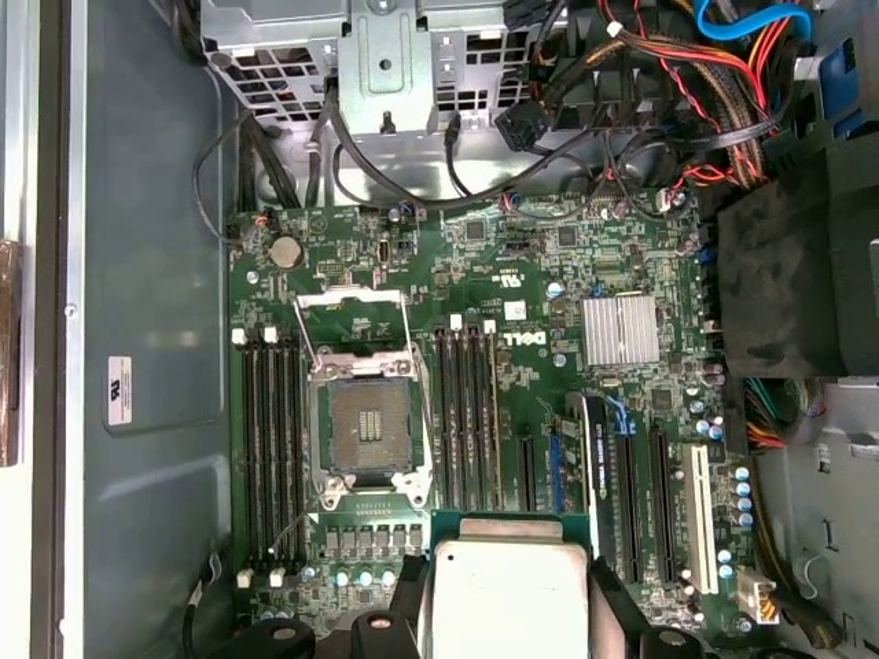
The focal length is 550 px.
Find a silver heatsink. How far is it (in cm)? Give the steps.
Location: (621, 335)
Endpoints: (584, 332), (656, 328)
Size in the image = √((656 − 584)² + (332 − 328)²) = 72 px
Physical size ≈ 4.5 cm
Depth = focal length × physical size / size in the image = 550 × 4.5 / 72 = 34.4 cm
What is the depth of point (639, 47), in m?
0.25
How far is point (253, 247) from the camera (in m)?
0.36
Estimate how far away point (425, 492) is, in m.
0.34
